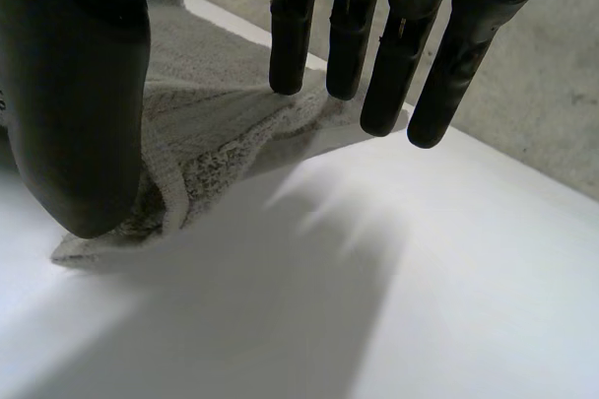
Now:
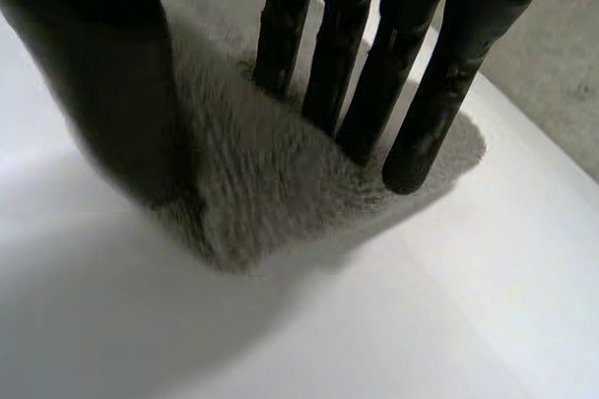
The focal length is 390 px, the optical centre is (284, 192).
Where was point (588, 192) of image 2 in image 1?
[465, 147]
